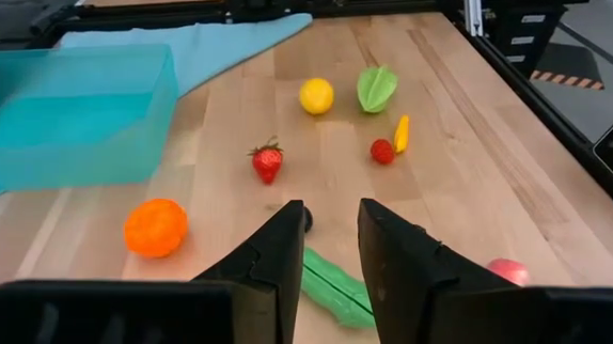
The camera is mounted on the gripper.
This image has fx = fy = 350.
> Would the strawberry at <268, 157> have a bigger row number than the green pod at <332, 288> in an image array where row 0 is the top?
no
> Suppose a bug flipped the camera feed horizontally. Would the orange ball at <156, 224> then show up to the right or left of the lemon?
right
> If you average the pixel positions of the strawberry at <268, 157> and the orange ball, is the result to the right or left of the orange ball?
right
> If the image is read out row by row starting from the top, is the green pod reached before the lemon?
no
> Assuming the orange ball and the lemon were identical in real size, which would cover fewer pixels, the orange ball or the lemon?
the lemon
